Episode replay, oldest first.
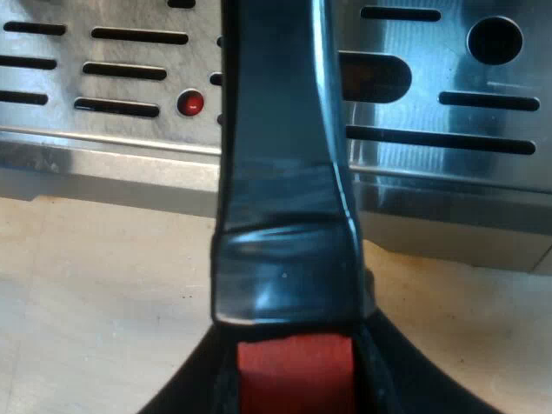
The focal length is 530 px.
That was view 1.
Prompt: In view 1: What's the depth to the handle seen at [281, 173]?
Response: I'd say 3.6 inches.

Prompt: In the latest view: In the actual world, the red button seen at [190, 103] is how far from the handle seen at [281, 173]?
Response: approx 5.1 inches

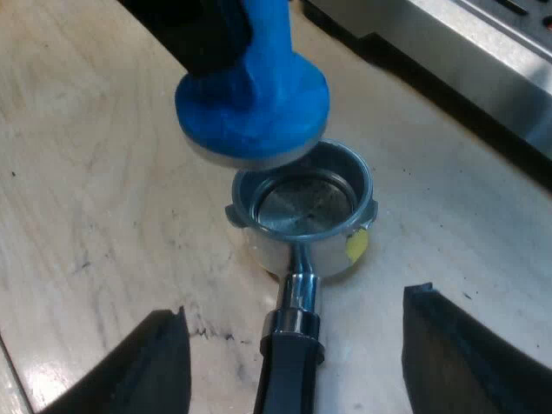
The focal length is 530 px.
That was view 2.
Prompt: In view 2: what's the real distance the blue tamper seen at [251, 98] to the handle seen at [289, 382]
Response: 4.0 inches

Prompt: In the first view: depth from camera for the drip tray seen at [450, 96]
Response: The drip tray seen at [450, 96] sits about 7.5 inches away.

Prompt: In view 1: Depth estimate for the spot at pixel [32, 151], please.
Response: Maybe 8.7 inches.

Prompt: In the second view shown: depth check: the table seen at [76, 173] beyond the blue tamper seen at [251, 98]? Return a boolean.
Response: True

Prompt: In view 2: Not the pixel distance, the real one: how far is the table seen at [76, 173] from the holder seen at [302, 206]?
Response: Approximately 5.0 inches.

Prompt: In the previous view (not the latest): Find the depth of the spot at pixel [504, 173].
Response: Its depth is about 7.2 inches.

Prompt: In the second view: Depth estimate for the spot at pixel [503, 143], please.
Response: Roughly 11.0 inches from the viewpoint.

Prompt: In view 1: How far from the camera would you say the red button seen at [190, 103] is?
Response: The camera is 8.3 inches from the red button seen at [190, 103].

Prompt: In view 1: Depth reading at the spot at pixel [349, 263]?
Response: Maybe 3.4 inches.

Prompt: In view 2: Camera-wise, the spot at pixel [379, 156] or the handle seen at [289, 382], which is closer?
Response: The handle seen at [289, 382] sits closer.

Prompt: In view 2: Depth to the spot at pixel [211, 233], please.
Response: It's roughly 10.2 inches from the lens.

